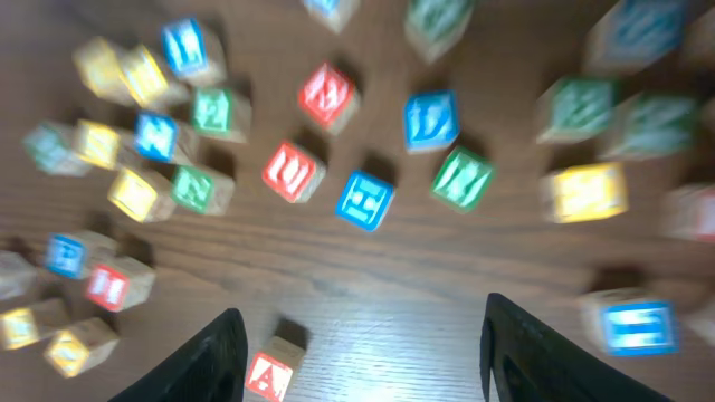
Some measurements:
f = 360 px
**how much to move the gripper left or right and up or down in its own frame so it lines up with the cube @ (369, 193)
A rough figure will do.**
To line the gripper up with the cube @ (369, 193) in its own frame, it should move 1 cm to the right and 3 cm down.

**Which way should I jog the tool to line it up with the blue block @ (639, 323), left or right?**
I'd say right.

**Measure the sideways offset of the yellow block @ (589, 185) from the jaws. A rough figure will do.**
For the yellow block @ (589, 185): 14 cm to the right.

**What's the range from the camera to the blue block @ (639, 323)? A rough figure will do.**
21 cm, roughly.

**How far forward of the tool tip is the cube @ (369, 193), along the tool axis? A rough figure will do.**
Roughly 15 cm.

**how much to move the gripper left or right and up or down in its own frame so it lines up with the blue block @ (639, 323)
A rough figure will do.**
To center the blue block @ (639, 323) on the tool axis, the gripper moves 17 cm to the right and 8 cm down.

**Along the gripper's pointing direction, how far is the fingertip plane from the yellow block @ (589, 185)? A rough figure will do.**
13 cm ahead.

